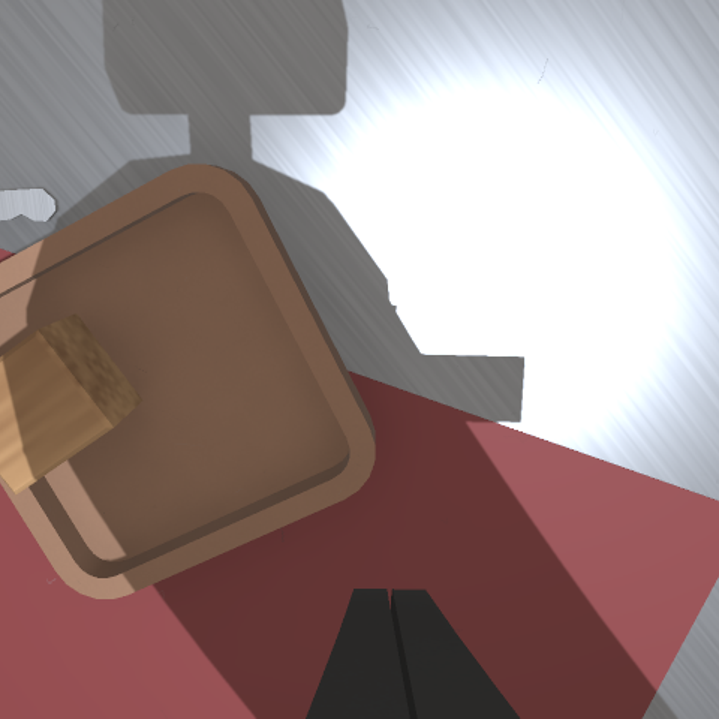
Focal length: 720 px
range to the block: 0.177 metres
Camera frame vertical offset sign from the tool axis for the tray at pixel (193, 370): up
sideways alignment to the block: left by 0.081 metres
shift to point the jaws at the spot at pixel (110, 167): left by 0.069 metres, up by 0.079 metres
